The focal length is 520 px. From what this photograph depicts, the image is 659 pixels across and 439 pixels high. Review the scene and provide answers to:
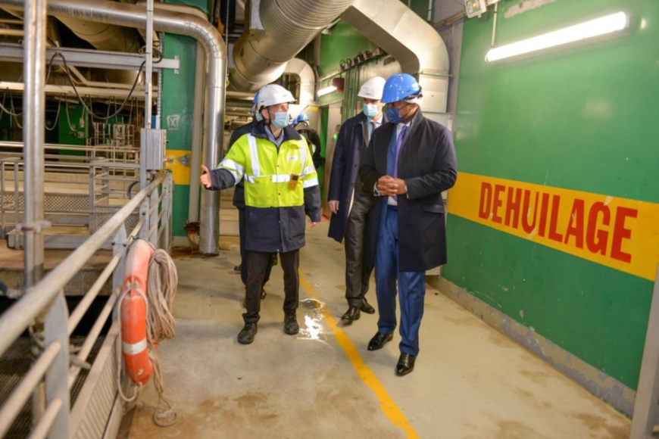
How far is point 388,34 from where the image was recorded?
5270 mm

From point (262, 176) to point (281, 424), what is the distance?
5.68ft

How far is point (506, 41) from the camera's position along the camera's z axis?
4.53 meters

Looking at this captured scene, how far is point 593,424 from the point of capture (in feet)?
10.1

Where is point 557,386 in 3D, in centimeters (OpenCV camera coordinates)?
(154, 113, 353)

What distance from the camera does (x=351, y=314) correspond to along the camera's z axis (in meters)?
4.47

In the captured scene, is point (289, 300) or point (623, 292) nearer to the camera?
point (623, 292)

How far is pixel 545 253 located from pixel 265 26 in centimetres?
373

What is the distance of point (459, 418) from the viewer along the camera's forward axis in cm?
300

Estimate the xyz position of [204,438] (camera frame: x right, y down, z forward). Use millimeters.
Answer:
(-637, 1122, 2666)

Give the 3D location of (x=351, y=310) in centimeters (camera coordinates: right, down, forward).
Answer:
(19, 79, 448)

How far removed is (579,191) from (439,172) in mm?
1062

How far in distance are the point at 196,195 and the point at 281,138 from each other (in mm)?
3536

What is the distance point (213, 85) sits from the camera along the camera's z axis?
21.6 feet

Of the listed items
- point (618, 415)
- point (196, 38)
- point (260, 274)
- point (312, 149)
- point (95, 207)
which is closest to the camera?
point (618, 415)

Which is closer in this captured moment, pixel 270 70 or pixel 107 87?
pixel 270 70

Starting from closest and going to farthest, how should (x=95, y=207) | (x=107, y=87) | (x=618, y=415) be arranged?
(x=618, y=415), (x=95, y=207), (x=107, y=87)

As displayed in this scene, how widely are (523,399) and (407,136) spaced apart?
185 cm

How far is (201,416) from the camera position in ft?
9.41

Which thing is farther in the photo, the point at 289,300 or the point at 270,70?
the point at 270,70

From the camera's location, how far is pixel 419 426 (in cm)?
290

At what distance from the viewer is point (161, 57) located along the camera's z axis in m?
6.50

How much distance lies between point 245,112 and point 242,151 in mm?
12816
